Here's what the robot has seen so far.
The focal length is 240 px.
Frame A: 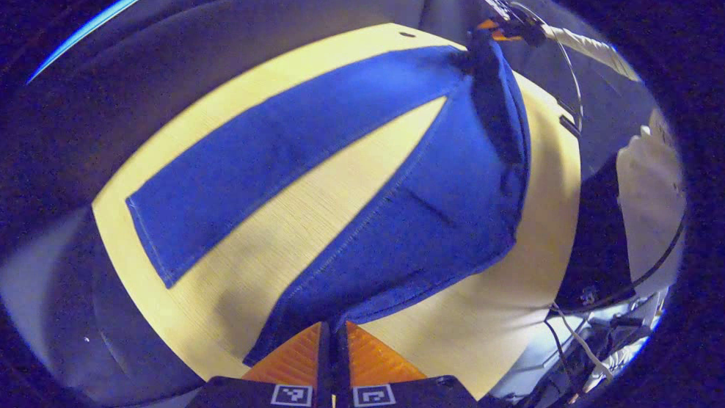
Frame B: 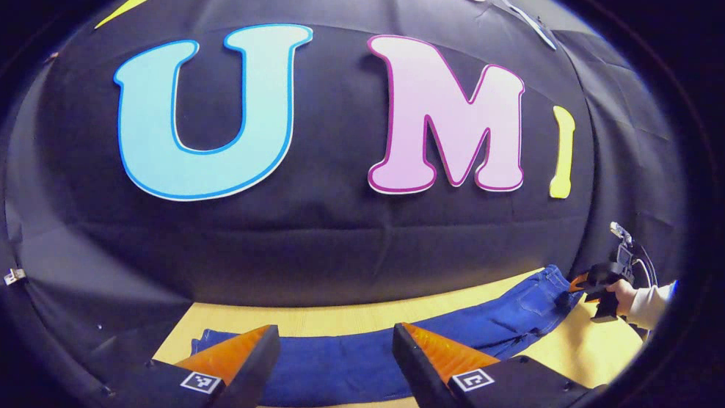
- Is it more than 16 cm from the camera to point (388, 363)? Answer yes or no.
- yes
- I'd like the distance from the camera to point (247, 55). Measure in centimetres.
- 24.0 cm
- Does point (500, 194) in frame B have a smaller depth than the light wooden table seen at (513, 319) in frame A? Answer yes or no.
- no
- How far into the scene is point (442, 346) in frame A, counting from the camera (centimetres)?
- 20.1 cm
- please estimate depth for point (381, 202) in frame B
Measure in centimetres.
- 36.4 cm
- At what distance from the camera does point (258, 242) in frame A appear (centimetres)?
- 23.6 cm
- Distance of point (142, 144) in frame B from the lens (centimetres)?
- 22.4 cm
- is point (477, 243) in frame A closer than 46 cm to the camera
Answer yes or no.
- yes
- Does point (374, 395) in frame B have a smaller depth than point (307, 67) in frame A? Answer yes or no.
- yes
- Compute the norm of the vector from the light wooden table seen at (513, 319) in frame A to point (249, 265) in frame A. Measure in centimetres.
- 32.6 cm
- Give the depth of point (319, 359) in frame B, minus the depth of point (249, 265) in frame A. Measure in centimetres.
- 11.3 cm
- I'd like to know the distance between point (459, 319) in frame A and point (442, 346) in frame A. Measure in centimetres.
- 3.9 cm
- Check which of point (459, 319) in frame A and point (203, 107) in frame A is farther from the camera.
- point (203, 107) in frame A
